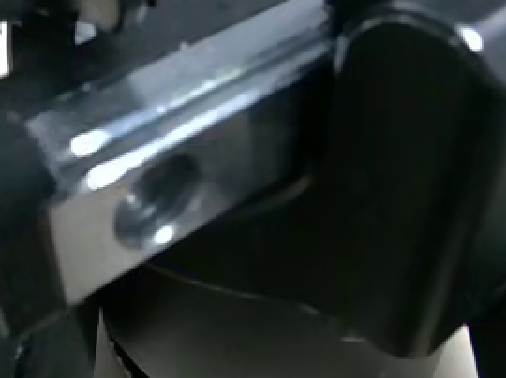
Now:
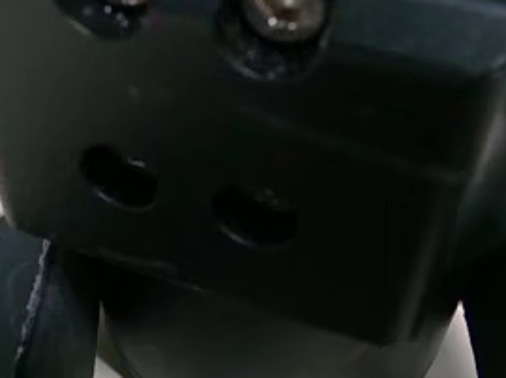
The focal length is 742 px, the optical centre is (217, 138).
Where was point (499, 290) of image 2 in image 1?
on the gripper
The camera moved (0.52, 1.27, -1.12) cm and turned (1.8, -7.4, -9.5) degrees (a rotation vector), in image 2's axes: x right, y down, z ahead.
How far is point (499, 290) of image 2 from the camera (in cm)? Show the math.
Same point in image 1: it moves with the camera, so can't triangulate
Estimated depth ≈ 7.4 cm
